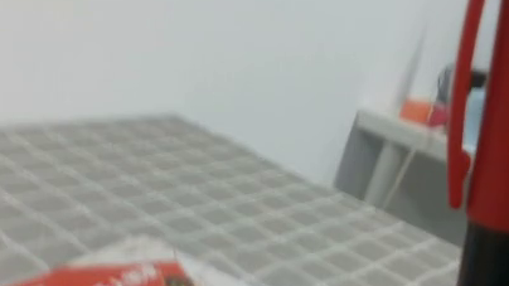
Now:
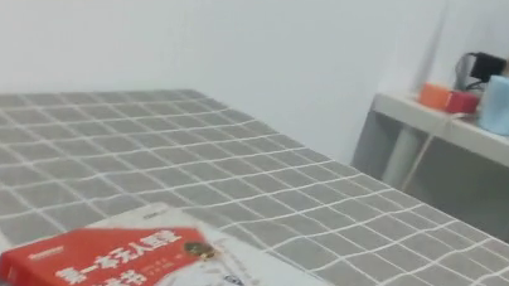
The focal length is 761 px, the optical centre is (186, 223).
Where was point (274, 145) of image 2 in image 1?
[255, 167]
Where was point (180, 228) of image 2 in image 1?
[161, 261]
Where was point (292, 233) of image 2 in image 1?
[272, 260]
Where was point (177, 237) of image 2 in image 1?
[157, 271]
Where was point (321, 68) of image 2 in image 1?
[303, 87]
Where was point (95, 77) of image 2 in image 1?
[77, 106]
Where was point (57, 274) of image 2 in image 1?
out of view
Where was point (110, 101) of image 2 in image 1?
[92, 130]
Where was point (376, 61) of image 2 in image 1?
[357, 77]
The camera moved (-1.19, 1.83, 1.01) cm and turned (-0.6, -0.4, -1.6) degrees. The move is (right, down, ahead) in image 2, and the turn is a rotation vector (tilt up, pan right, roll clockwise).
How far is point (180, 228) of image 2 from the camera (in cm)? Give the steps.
Same point in image 1: (161, 261)
Lens distortion: small
With the camera's turn undone = (161, 261) rotated by (0.6, 0.4, 1.6) degrees = (165, 252)
Disparity in y = 252 - 228 = 24 px
Pixels from centre = 252 - 223 = 29 px
Depth = (focal length * move down - pixels from centre * move ahead) / disparity = (761 * 1.83 - 29 * 1.01) / 24 = (1392.63 - 29.29) / 24 = 1363.34 / 24 = 56.8 cm
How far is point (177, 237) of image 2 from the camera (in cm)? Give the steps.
Same point in image 1: (157, 271)
Lens distortion: small
With the camera's turn undone = (157, 271) rotated by (0.6, 0.4, 1.6) degrees = (161, 262)
Disparity in y = 262 - 237 = 25 px
Pixels from centre = 262 - 223 = 39 px
Depth = (focal length * move down - pixels from centre * move ahead) / disparity = (761 * 1.83 - 39 * 1.01) / 25 = (1392.63 - 39.39) / 25 = 1353.24 / 25 = 54.1 cm
